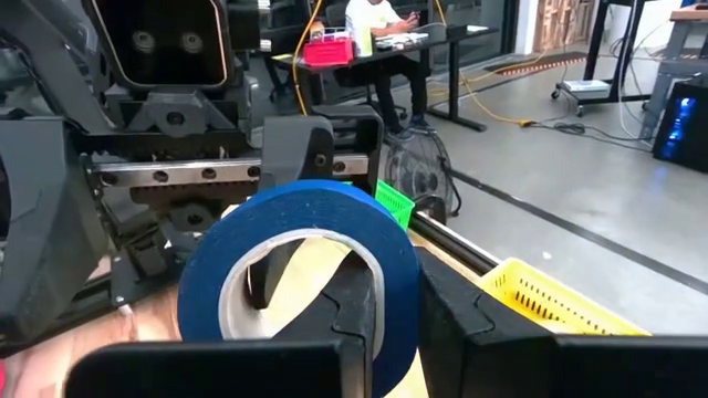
[request] Tell me which of the point at (420, 147) and the point at (391, 71) sits nearer to the lens.
[reply] point at (420, 147)
[request] I want to know how far the point at (427, 110) is from the camera. Use metres.
[reply] 3.58
[request] Depth difference? the point at (441, 73) vs. the point at (82, 219). Use metres.
[reply] 4.43
[request] Along the viewing direction, how far away is the point at (185, 241)? Use metres.
[reply] 0.56
[request] Can you tell how far the point at (412, 148) is from the camera? Use metres.
[reply] 1.74
